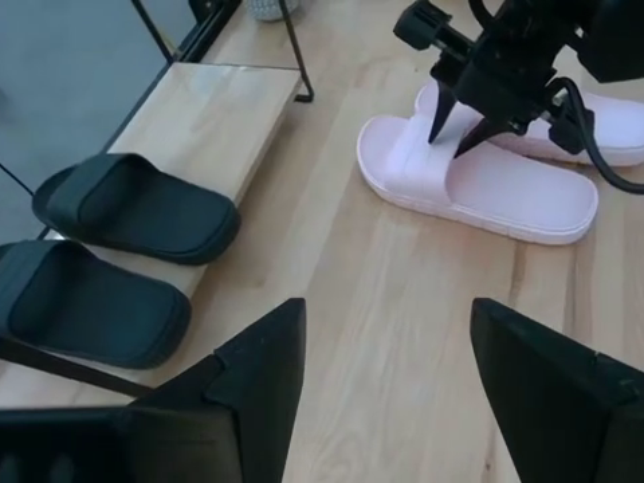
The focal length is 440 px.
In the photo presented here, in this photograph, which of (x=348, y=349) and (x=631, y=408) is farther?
(x=348, y=349)

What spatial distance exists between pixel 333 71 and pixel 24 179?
200.2cm

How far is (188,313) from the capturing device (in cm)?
37.7

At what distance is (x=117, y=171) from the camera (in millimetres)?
442

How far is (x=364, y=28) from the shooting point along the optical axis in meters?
0.64

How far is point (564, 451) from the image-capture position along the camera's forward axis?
6.6 centimetres

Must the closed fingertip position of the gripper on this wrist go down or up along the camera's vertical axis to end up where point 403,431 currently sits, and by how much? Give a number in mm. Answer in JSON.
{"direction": "down", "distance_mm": 135}

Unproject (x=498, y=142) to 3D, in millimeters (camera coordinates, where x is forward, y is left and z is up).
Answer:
(463, -194, 108)

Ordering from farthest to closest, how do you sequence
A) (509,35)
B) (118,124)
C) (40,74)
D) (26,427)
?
1. (40,74)
2. (118,124)
3. (509,35)
4. (26,427)

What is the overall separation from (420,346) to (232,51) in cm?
53.4

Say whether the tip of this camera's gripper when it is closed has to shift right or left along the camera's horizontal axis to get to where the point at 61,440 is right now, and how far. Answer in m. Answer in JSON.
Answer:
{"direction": "left", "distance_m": 0.039}

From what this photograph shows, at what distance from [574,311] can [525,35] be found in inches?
9.13

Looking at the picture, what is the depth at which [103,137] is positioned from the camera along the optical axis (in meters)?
2.10

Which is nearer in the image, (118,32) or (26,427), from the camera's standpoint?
(26,427)

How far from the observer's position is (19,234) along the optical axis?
74.14 inches

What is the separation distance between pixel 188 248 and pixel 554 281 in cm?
33.4

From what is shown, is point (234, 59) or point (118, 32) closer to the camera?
point (234, 59)

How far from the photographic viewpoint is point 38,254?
1.273 ft

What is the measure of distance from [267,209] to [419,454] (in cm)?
29.6

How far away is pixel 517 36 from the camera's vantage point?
0.986 feet

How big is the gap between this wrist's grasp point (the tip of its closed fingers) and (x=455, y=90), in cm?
27.9

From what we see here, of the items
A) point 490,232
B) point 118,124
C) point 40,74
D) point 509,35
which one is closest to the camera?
point 509,35

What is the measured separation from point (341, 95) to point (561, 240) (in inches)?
13.00

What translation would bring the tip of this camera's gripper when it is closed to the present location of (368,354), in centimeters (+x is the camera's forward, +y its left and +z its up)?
(27.9, -2.4, -8.2)

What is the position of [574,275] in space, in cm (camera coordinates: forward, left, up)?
(38.0, -23.2, -3.1)

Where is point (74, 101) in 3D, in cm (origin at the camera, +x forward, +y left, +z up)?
(230.1, 125.7, 71.5)

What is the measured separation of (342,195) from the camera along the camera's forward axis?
487 millimetres
